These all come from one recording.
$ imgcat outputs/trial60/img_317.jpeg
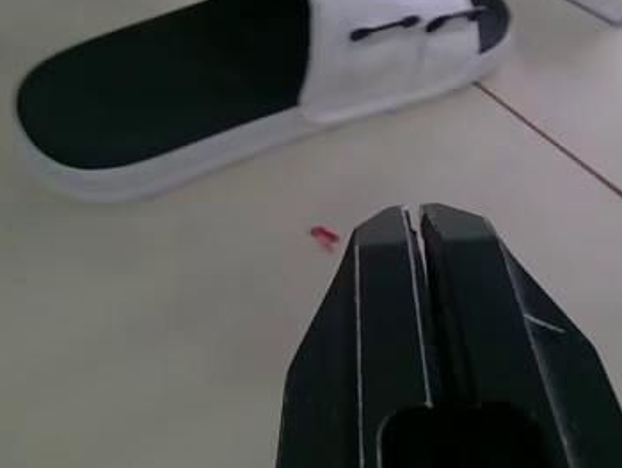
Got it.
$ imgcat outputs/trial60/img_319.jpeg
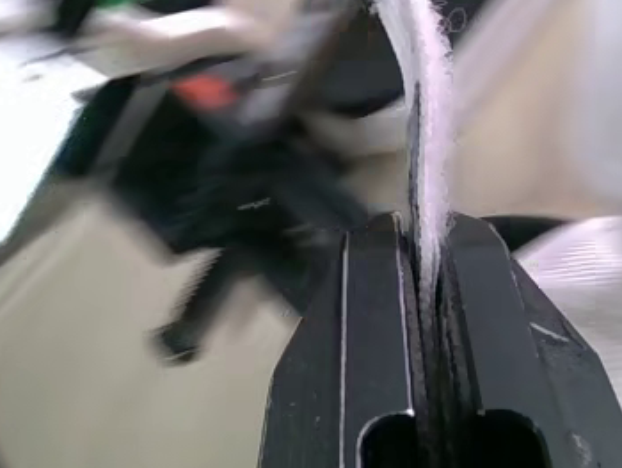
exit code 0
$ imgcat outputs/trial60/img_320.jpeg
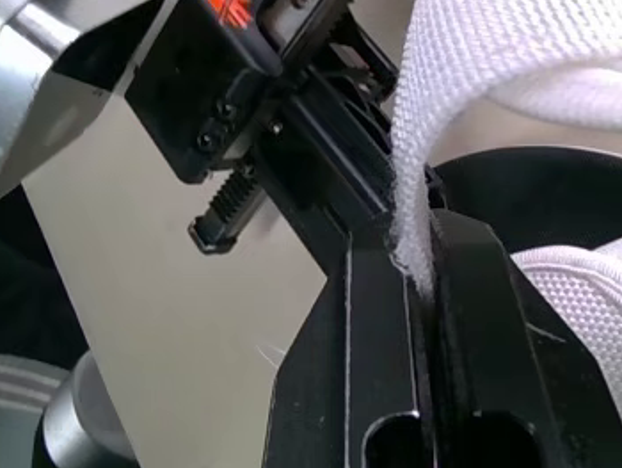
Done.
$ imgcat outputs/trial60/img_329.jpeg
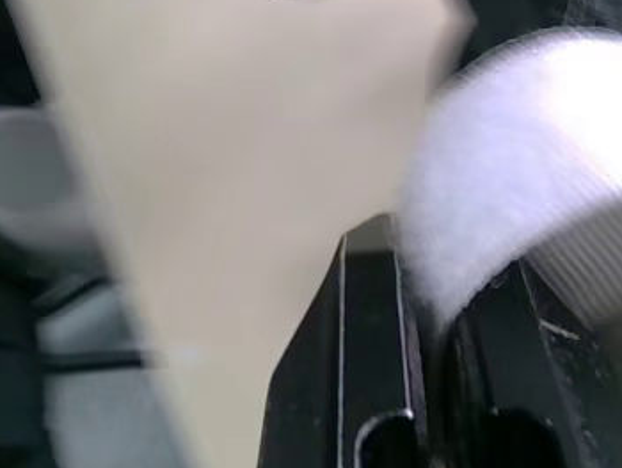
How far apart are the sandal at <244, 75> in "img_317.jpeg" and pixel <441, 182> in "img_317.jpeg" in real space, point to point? approx. 10.0 cm
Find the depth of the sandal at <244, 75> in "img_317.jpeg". approx. 30.3 cm
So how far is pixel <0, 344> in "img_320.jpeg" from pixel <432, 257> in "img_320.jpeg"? approx. 83.6 cm
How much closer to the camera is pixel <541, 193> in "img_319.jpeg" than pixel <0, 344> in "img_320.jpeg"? 63.0 cm
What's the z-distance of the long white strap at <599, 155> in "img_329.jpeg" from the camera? approx. 6.5 cm
